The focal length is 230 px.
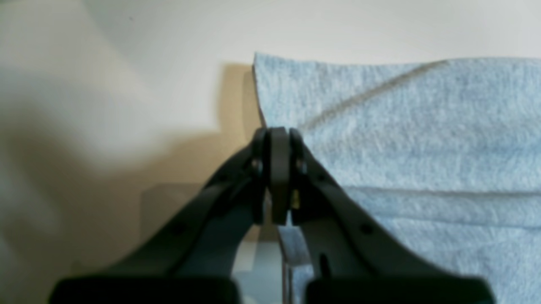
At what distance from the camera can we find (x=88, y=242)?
17.7cm

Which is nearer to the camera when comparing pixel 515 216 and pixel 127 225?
pixel 515 216

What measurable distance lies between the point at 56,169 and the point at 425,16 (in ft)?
0.93

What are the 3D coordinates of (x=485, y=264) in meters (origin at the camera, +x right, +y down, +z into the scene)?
(0.123, 0.064, 0.131)

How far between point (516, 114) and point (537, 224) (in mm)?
63

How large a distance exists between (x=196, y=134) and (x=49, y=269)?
0.16m

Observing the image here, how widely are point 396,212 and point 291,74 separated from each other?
106 mm

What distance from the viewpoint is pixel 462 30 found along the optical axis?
0.431ft

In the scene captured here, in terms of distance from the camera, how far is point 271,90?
0.15 m

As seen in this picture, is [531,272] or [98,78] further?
[98,78]

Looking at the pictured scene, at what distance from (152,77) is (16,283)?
0.655 feet

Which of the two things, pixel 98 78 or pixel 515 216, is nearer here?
pixel 515 216

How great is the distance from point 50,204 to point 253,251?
0.547 feet

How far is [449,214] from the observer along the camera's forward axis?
0.436 ft

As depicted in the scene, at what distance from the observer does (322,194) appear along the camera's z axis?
77 mm

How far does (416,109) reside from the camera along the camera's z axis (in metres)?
0.14

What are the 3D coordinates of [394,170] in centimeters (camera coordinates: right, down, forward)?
(7.2, 1.0, 13.8)

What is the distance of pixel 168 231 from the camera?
6.1 centimetres

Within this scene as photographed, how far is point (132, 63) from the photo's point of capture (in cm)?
17.3

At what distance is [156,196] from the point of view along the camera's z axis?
0.17 meters

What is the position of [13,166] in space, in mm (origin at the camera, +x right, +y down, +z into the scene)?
(-215, 10, 184)
